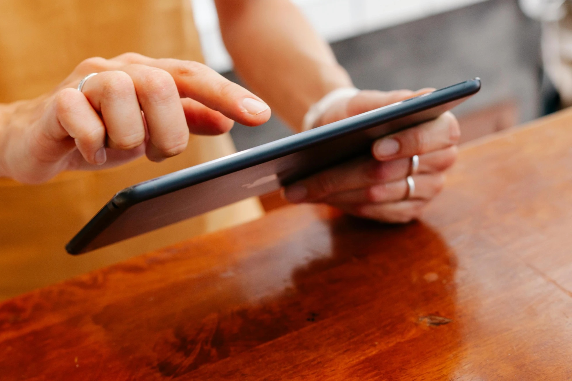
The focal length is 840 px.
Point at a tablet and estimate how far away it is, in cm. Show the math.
Pixel: (257, 170)
Endpoints: (66, 245), (478, 88)
Apparent size = √((478 - 66)² + (245 - 88)²) = 441 px
True size ≈ 24.0 cm
Distance = focal length · true size / apparent size = 840 · 24.0 / 441 = 45.7 cm
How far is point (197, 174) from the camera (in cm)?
40.9
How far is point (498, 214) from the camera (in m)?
0.549
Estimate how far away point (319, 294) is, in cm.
49.6
